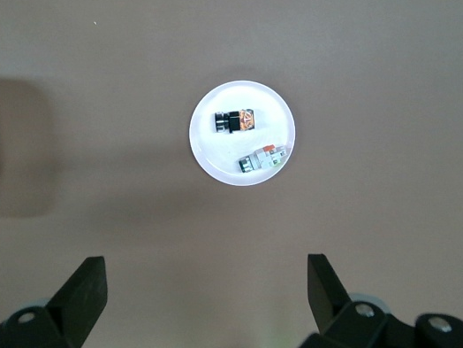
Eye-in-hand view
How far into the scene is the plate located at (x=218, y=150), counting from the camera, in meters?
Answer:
Approximately 0.616 m.
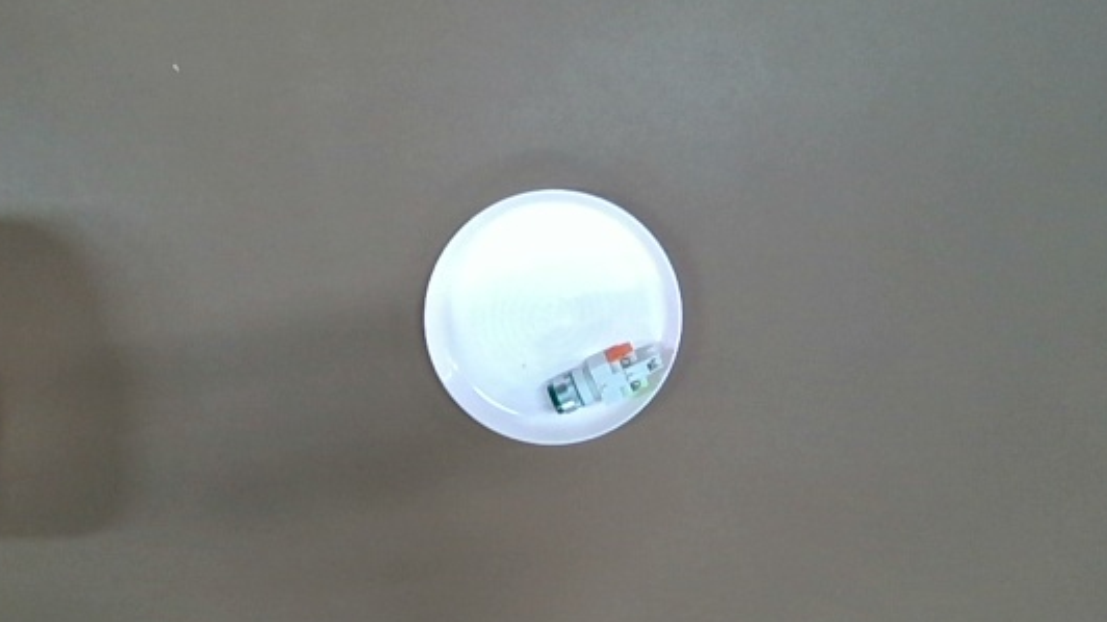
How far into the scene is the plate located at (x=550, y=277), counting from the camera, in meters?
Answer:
Approximately 0.585 m.
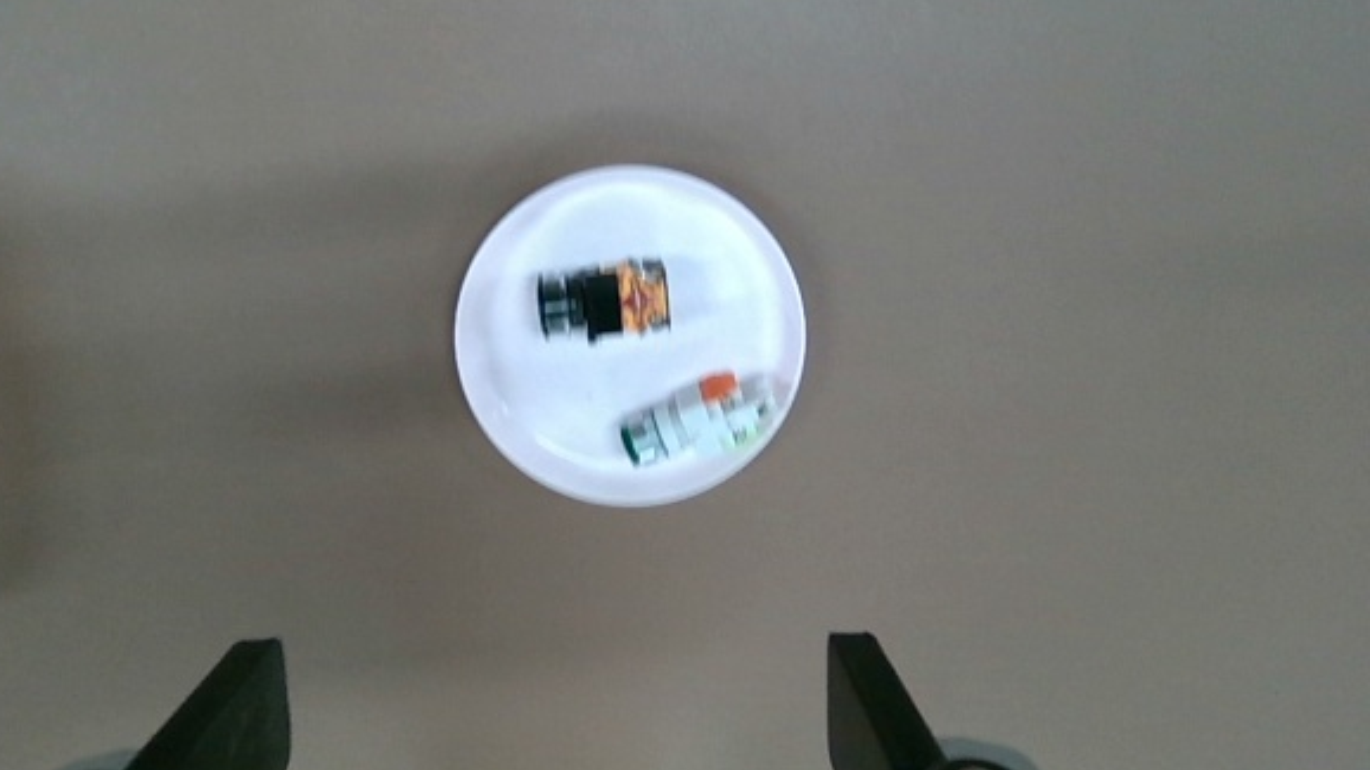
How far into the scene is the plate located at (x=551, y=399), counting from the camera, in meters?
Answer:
Approximately 0.506 m.
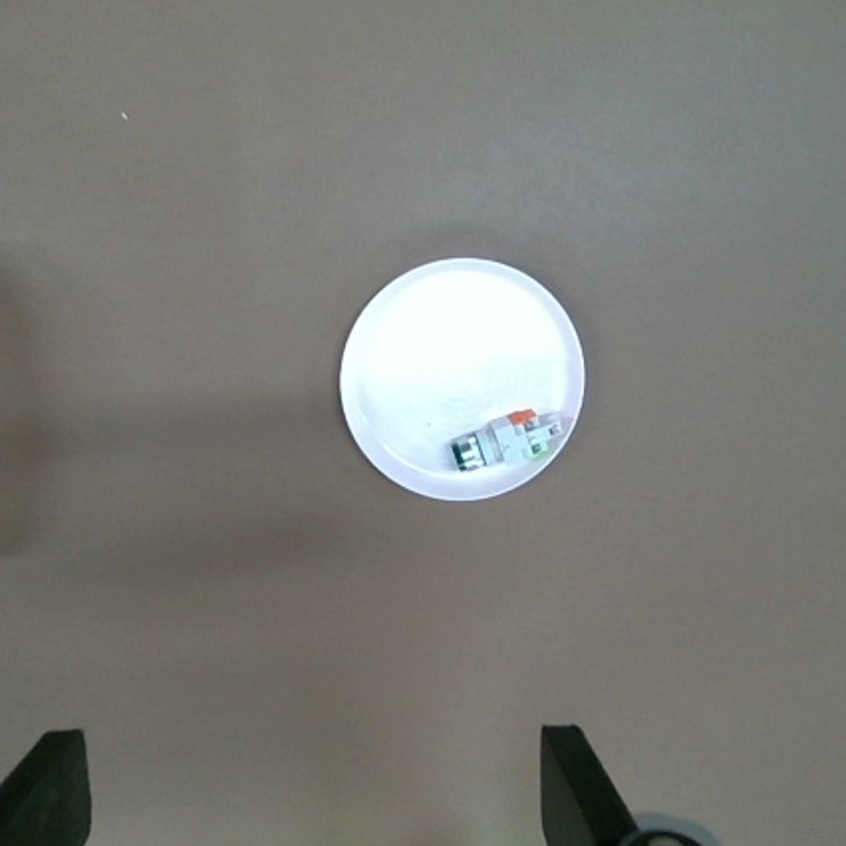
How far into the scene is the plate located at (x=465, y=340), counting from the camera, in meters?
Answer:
Approximately 0.590 m.
